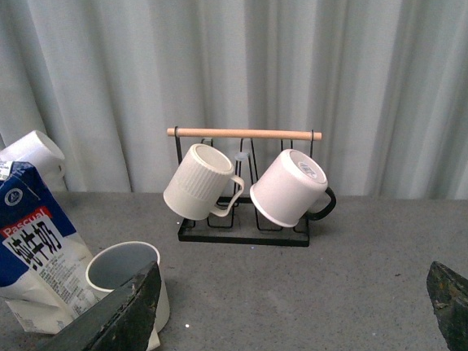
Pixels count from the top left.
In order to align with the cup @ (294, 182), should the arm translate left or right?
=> Going by the photo, right.
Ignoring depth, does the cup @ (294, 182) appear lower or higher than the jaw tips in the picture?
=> In the picture, the cup @ (294, 182) appears higher than the jaw tips.
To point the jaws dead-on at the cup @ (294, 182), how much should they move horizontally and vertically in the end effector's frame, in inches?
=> It's 1.5 in to the right and 5.6 in down.
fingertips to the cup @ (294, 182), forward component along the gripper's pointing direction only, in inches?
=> Estimated 13.0 in.
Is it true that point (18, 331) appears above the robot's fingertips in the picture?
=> No.
